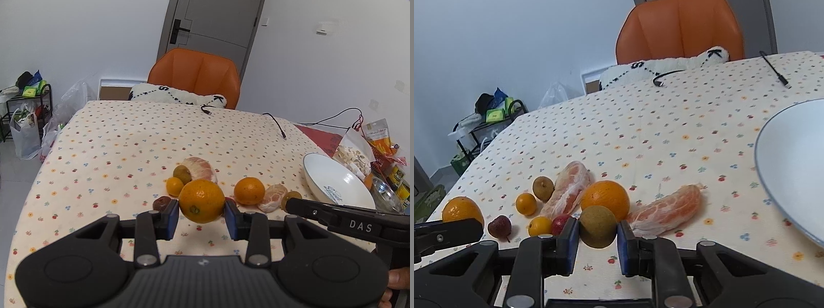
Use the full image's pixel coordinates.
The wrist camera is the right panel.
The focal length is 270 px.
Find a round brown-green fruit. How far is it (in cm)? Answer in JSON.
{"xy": [598, 224], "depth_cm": 12.9}
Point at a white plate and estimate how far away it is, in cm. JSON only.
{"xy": [808, 153], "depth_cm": 19.9}
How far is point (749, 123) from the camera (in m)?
0.294
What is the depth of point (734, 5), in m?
1.355
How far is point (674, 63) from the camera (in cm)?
83.3
